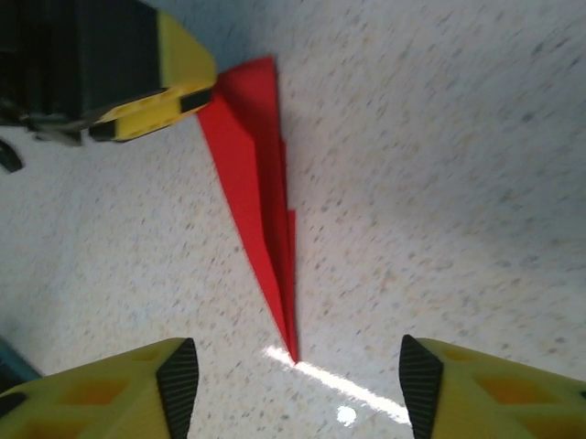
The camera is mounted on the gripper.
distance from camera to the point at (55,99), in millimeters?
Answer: 156 mm
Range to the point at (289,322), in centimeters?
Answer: 21.7 cm
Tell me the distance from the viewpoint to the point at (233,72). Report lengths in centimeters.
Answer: 25.0 cm
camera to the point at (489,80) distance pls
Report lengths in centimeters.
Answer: 17.3 cm
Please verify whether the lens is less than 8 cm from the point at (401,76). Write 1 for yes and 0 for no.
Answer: 0
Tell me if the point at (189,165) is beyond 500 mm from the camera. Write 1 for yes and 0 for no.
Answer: 0
